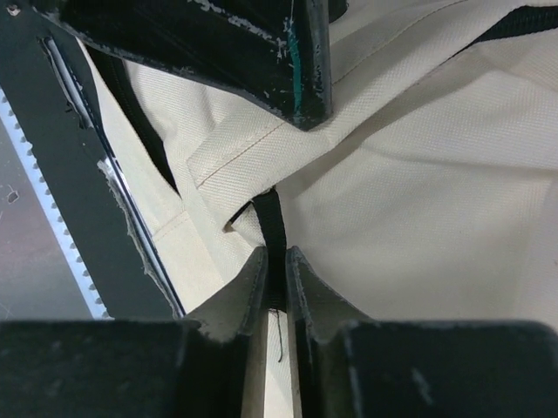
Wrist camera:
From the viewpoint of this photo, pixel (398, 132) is 15.2 centimeters away.
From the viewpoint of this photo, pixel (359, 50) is 13.5 centimeters away.
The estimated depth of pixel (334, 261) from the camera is 16.8 centimeters.
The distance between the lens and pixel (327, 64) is 10.5 centimeters.
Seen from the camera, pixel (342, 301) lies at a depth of 9.0 centimeters.
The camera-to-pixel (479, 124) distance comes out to 14.4 centimeters.
